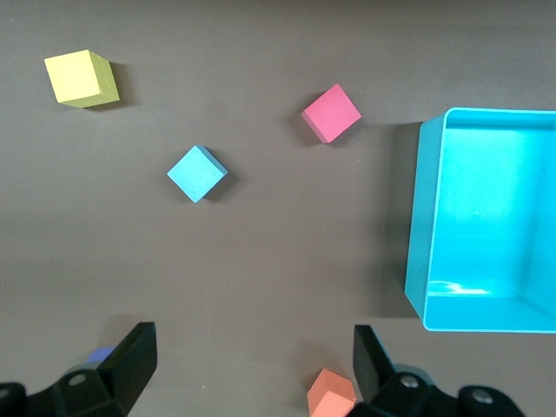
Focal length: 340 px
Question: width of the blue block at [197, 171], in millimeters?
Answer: Best guess: 67 mm.

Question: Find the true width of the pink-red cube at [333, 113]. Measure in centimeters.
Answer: About 6.5 cm across.

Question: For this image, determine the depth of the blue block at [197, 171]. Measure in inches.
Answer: I'd estimate 19.5 in.

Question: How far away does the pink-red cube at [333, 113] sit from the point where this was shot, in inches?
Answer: It's roughly 18.8 in from the lens.

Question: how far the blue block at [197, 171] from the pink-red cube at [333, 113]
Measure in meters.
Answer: I'd say 0.213 m.

